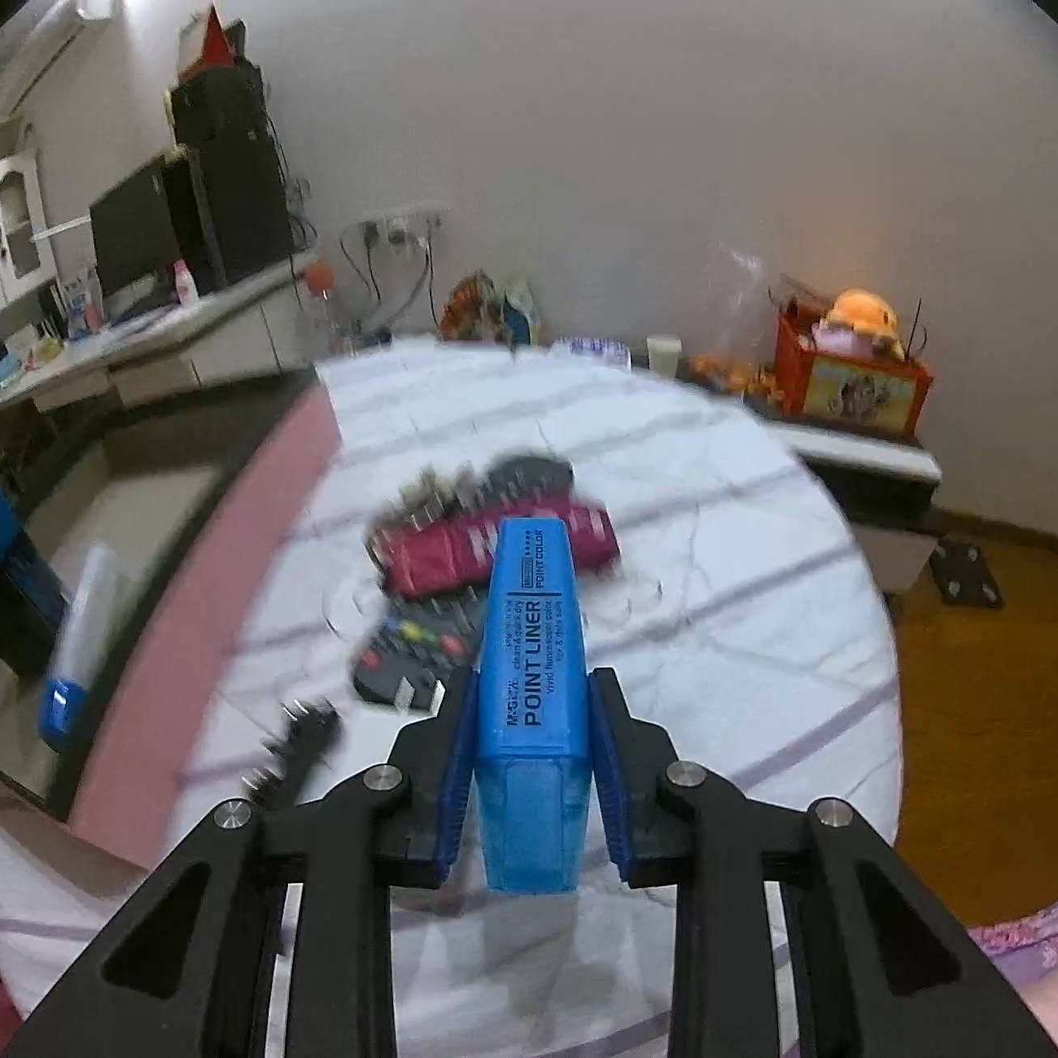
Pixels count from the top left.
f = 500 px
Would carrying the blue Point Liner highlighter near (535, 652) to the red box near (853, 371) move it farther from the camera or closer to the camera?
farther
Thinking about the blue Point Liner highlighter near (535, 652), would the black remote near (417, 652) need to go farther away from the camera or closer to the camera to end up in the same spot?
closer
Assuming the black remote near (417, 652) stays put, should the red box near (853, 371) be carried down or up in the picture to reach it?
down
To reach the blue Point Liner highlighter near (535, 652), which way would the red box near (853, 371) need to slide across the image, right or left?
left
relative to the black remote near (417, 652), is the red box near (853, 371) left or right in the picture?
right
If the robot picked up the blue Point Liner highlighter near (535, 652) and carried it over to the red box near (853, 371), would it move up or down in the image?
up
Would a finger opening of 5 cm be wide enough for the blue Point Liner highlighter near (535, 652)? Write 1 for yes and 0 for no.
1
